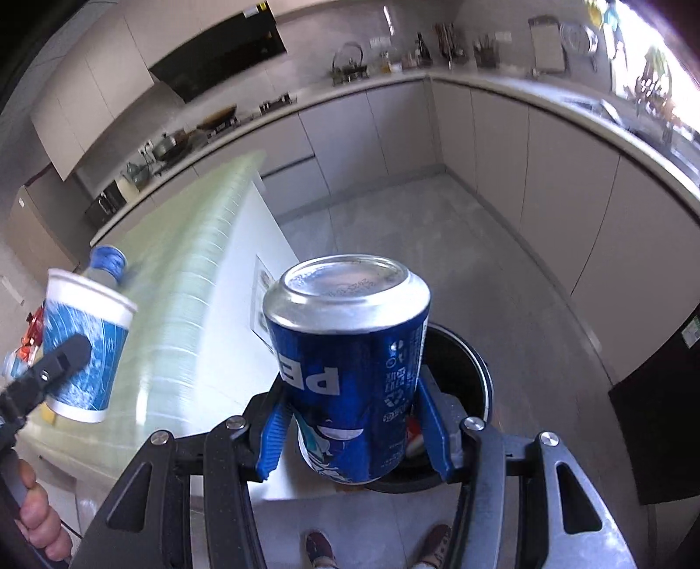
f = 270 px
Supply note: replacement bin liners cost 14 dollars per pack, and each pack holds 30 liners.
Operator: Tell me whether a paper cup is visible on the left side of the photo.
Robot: Yes, a blue and white cup is visible on the left side.
Operator: If I'm looking through this camera, how far away is point (430,154) (feet)?
Robot: Depth: 5.5 ft.
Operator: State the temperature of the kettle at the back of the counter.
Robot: I can't tell the kettle's temperature from a photo.
Operator: Between the round black trash bin located at (463,376) and the blue Pepsi can located at (350,376), which is nearer the lens?
Robot: Looks like the blue Pepsi can.
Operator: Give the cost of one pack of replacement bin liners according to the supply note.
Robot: One pack of replacement bin liners costs 14 dollars.
Operator: How far away does point (448,276) sit from the point where this was shot (feet)?
Robot: Maybe 4.1 ft.
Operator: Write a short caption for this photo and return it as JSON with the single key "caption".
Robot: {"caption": "A gripper holds an upside-down blue can above a round black bin in a kitchen."}
